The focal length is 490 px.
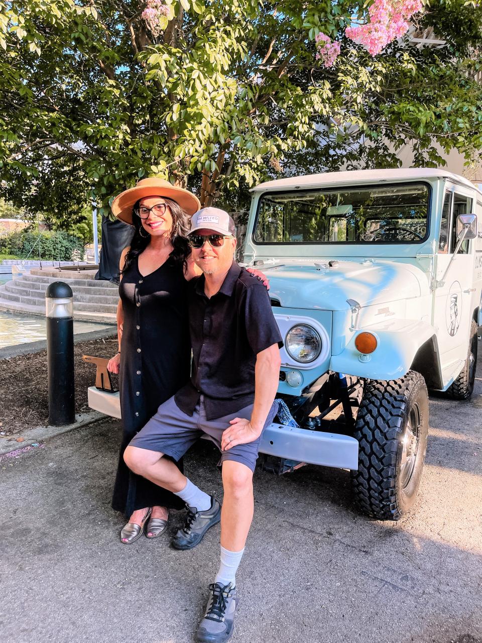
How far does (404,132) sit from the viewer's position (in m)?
7.45

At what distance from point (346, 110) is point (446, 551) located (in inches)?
253

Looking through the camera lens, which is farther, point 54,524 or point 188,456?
point 188,456

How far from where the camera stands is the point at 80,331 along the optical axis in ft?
29.2

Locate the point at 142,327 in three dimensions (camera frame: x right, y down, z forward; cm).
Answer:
(-51, 3, 251)

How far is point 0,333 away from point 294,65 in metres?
6.73

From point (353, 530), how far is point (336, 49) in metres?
5.72

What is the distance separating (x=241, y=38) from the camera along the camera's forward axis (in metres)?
5.80

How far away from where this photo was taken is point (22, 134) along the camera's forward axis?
612 centimetres

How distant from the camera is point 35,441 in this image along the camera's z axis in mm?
3777

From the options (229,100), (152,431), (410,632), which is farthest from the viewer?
(229,100)

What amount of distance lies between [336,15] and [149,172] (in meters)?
2.71

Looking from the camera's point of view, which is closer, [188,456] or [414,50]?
[188,456]

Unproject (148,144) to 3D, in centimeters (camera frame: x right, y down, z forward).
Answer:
(-100, -190, 523)

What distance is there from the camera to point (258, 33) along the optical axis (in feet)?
20.4

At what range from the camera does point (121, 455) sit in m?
2.60

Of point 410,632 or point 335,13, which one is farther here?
point 335,13

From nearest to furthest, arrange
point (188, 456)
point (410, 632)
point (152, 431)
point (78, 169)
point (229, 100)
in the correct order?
point (410, 632), point (152, 431), point (188, 456), point (229, 100), point (78, 169)

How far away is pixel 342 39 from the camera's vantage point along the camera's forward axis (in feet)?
24.5

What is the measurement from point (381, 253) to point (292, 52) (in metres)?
3.98

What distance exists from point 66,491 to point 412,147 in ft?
25.9

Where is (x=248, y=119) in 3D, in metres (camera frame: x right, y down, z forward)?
(0.08, -2.24, 5.41)

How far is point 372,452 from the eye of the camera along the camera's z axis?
8.27 feet
